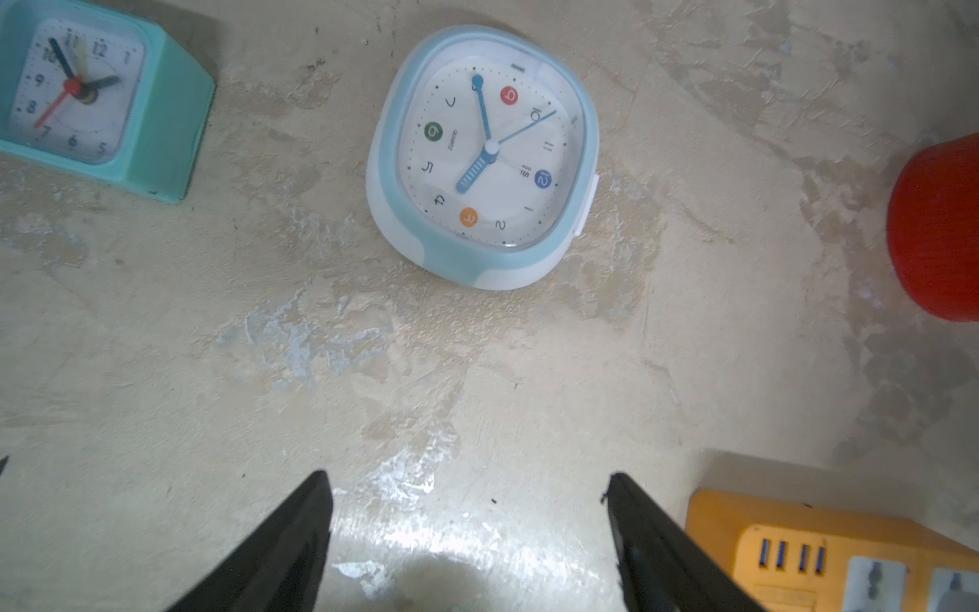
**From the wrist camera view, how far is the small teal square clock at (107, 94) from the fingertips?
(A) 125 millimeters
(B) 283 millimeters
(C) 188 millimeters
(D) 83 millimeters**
C

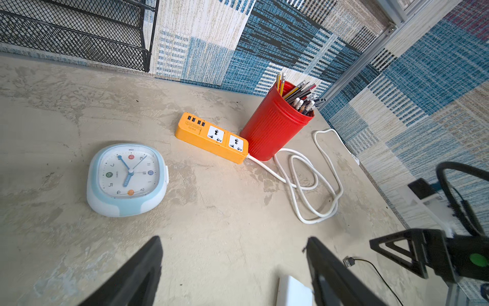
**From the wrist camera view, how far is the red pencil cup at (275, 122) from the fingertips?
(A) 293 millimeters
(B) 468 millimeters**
A

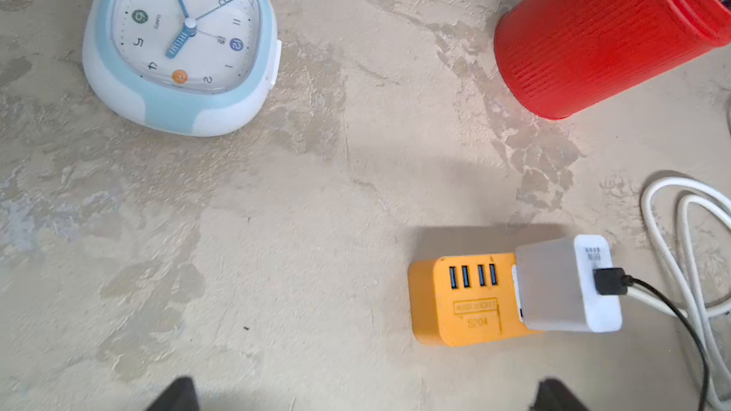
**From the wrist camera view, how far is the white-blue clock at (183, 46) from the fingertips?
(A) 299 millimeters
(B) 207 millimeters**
B

